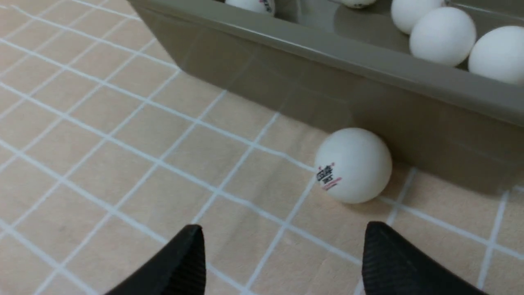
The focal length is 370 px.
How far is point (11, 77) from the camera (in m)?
0.314
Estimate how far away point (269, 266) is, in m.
0.191
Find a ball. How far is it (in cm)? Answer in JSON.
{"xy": [353, 164], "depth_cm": 18.3}
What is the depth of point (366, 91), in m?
0.171
